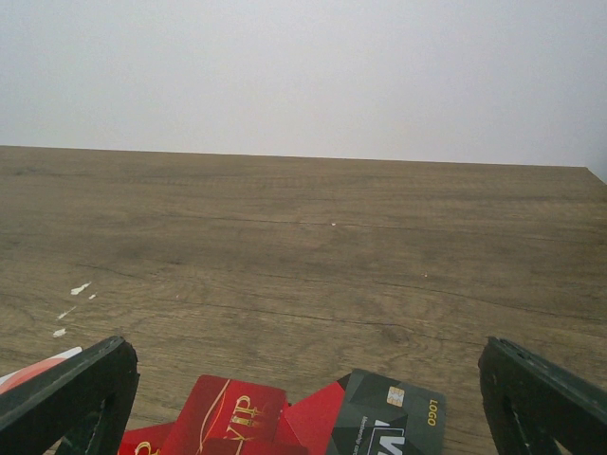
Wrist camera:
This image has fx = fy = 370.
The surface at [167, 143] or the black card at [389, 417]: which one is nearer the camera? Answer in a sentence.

Of the surface at [167, 143] and the black card at [389, 417], the lower depth value goes to the black card at [389, 417].

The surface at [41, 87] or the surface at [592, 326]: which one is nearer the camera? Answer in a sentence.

Of the surface at [41, 87] and the surface at [592, 326], the lower depth value goes to the surface at [592, 326].

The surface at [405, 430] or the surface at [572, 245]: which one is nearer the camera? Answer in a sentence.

Of the surface at [405, 430] and the surface at [572, 245], the lower depth value goes to the surface at [405, 430].

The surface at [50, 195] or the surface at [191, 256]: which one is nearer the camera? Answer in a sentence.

Of the surface at [50, 195] and the surface at [191, 256], the lower depth value goes to the surface at [191, 256].

